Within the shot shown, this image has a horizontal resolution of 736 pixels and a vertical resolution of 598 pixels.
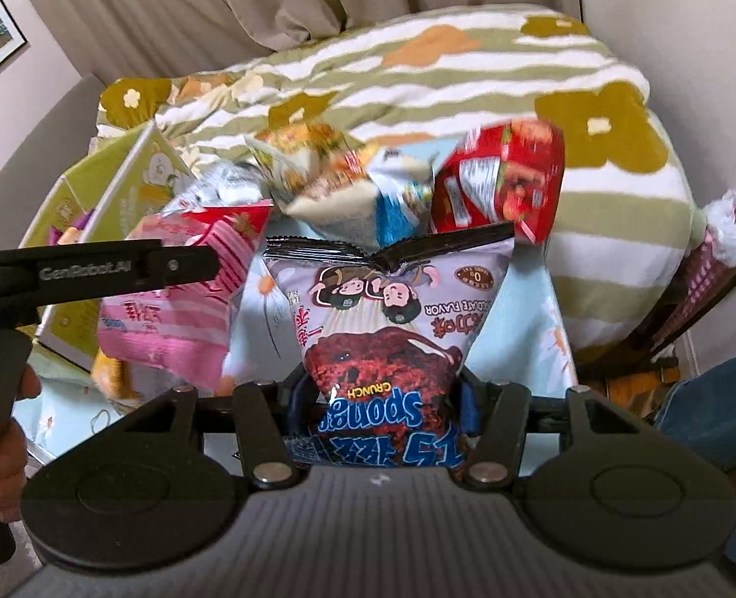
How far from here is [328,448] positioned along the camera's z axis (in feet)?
0.339

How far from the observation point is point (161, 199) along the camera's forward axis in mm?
394

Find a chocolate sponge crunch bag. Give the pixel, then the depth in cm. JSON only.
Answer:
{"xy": [387, 321], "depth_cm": 11.3}

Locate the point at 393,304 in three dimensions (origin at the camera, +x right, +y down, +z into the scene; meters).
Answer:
(0.008, 0.002, 0.116)

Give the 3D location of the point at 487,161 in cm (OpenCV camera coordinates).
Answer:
(7.3, -8.4, 20.4)

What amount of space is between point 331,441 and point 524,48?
0.951 meters

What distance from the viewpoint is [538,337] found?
186 mm

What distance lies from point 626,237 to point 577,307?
0.135 metres

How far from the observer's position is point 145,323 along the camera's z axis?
16.2 cm

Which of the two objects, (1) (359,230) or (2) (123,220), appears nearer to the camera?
(1) (359,230)

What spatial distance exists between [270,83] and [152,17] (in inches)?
33.49

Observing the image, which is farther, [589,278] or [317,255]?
[589,278]

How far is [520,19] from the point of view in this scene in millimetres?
765

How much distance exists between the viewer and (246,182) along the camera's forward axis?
29.0 cm

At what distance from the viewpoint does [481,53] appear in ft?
2.337

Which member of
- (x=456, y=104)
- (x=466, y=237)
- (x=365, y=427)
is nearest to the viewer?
(x=365, y=427)

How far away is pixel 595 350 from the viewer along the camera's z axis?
0.580m

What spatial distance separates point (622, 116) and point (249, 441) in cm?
69.6

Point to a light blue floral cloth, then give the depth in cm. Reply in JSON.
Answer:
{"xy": [527, 321], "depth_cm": 19.8}

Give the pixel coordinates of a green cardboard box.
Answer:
(103, 196)
